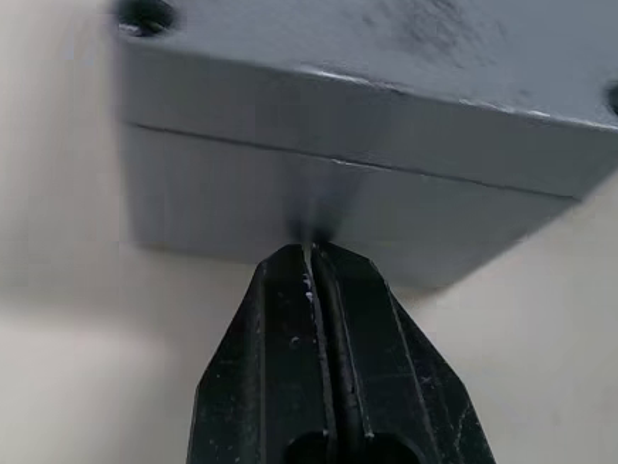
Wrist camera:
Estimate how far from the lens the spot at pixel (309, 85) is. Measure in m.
~0.066 metres
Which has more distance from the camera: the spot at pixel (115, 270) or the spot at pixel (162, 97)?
The spot at pixel (115, 270)
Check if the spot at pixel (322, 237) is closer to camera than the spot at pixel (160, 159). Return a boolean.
False
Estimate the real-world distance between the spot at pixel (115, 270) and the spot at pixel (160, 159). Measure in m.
~0.034 metres
